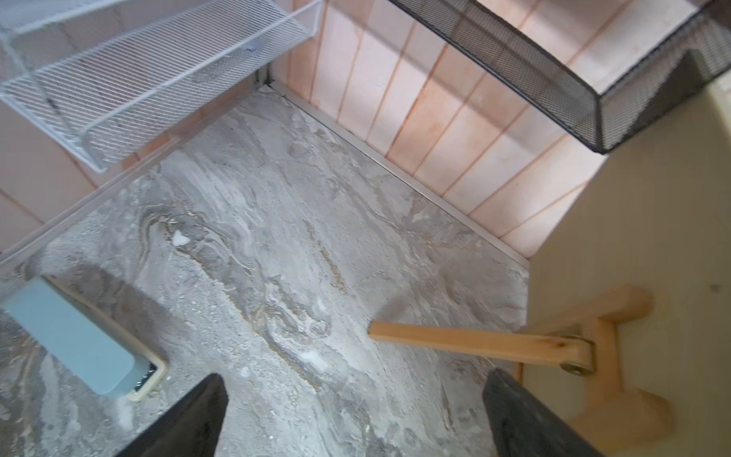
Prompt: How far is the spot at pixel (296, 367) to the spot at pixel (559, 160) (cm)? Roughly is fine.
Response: 45cm.

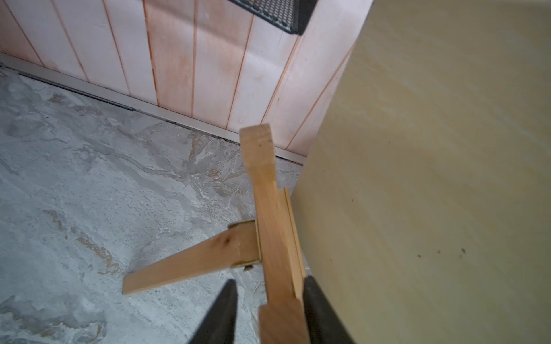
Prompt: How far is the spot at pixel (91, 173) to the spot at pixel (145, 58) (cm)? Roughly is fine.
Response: 18cm.

